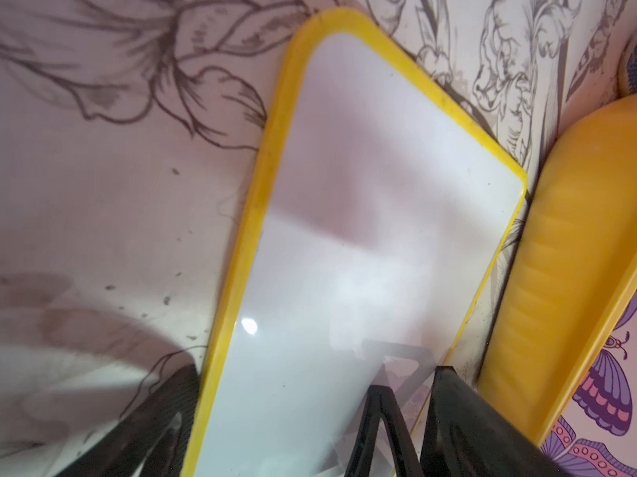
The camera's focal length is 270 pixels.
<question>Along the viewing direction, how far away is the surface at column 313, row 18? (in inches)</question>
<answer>3</answer>
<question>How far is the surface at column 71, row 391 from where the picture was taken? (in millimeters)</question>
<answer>75</answer>
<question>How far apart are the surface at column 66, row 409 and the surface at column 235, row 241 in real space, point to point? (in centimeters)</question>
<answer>6</answer>
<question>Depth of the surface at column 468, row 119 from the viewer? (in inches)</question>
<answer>5</answer>
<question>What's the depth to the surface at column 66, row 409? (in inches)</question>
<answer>3</answer>
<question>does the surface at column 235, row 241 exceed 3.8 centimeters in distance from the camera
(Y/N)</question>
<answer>Y</answer>
